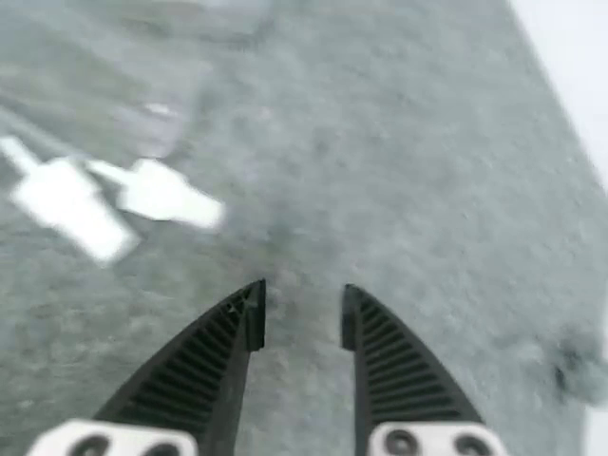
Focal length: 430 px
3D dist the point at (x=42, y=354) to the point at (x=13, y=48): 12.2 cm
sensor-to-point at (x=106, y=64) distance: 19.2 cm
which nearer the point at (x=321, y=264) vs the point at (x=184, y=136): The point at (x=184, y=136)
the point at (x=272, y=117) range from camera: 24.7 cm
spatial distance the point at (x=272, y=117) to the point at (x=106, y=64): 8.8 cm
less depth (the point at (x=42, y=354) vs the point at (x=579, y=124)): The point at (x=42, y=354)
the point at (x=13, y=48) z-depth: 17.0 cm
